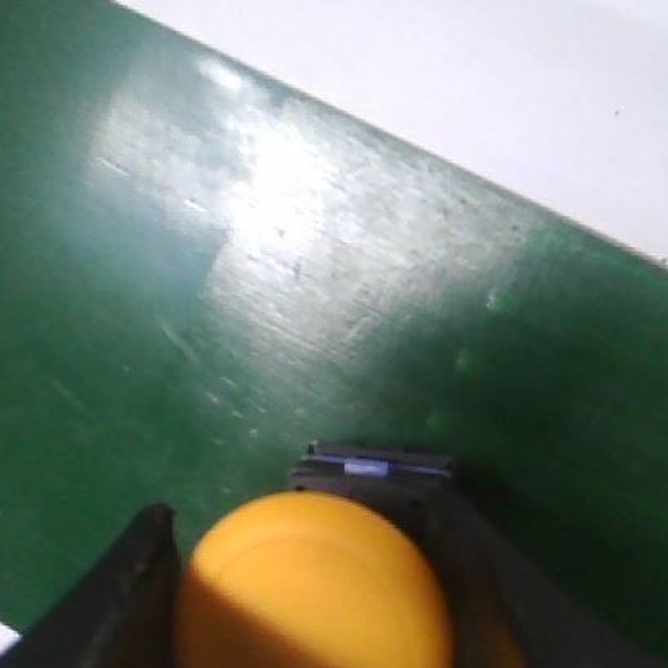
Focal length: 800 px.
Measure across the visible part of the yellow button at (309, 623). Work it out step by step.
Physical span ≈ 2.8 cm
Edge pixels: (176, 623), (449, 623)
Span in pixels = 449 - 176 = 273 px
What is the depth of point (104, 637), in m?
0.079
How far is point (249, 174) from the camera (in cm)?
18.7
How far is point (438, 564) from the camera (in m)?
0.107
